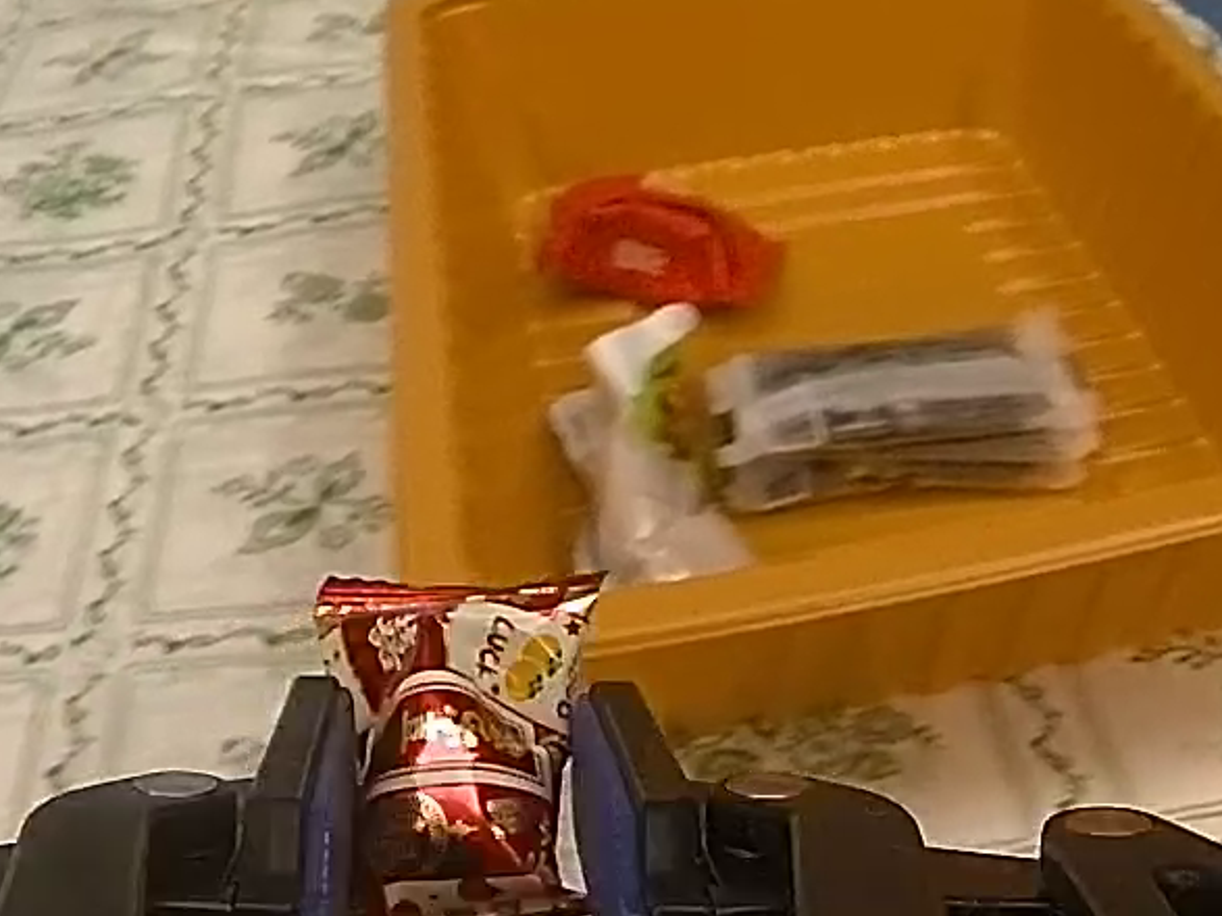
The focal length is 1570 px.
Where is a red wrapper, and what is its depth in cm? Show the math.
Position in the image: (656, 240)
Edge pixels: (540, 226), (782, 267)
Apparent span = sqrt((782 - 540)^2 + (267 - 226)^2) = 245 px
Actual span: about 6.8 cm
Depth = focal length * actual span / apparent span = 1570 * 6.8 / 245 = 43.6 cm
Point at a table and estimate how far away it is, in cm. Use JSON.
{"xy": [94, 448], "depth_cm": 40.7}
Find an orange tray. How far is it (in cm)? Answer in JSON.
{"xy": [906, 615], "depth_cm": 26.9}
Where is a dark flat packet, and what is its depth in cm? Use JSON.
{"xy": [896, 406], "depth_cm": 34.1}
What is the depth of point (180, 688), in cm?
33.4
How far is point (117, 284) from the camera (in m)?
0.471
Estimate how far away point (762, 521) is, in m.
0.348
